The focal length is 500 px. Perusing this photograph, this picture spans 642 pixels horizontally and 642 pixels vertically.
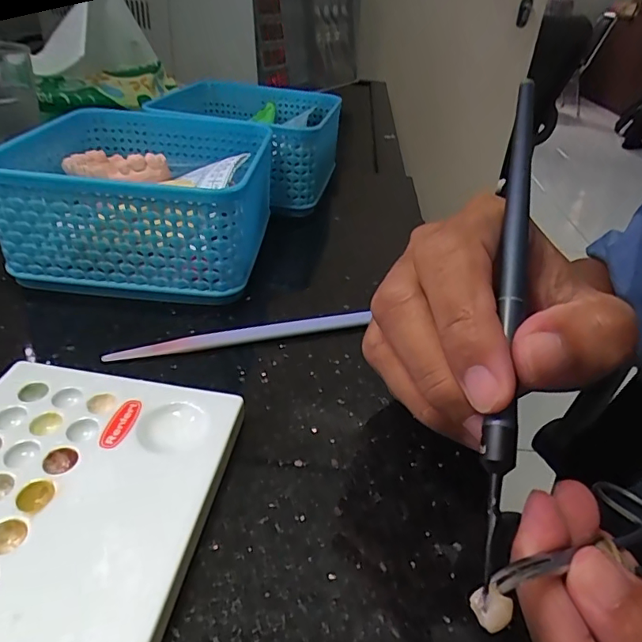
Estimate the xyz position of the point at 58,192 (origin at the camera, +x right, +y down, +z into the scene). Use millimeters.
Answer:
(-122, -60, 230)

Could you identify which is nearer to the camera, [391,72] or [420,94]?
[391,72]

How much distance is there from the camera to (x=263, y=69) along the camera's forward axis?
59.7cm

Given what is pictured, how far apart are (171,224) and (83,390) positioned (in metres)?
0.09

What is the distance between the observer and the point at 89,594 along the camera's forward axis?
0.13 meters

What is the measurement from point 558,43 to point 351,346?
4.861 feet

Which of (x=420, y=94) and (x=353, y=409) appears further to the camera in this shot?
(x=420, y=94)

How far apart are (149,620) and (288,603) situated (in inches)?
1.53

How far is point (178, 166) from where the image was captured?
346 mm

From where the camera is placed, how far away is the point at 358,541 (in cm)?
16.1

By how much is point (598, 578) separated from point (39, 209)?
262 millimetres

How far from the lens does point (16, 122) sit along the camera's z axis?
337mm

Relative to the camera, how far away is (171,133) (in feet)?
1.10

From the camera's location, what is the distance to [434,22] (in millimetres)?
1034

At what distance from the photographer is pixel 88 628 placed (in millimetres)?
124

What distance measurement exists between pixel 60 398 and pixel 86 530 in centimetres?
6.1

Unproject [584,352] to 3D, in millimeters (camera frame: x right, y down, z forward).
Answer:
(69, 8, 130)

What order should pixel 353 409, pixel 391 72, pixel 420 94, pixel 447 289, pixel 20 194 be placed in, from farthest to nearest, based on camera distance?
pixel 420 94
pixel 391 72
pixel 20 194
pixel 353 409
pixel 447 289

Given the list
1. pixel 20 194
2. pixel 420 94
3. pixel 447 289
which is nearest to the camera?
pixel 447 289

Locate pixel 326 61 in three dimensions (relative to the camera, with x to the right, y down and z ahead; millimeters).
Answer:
(9, -377, 719)

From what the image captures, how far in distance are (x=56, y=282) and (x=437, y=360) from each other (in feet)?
0.70

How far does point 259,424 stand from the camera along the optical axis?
0.20 m

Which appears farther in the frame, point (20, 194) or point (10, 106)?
point (10, 106)
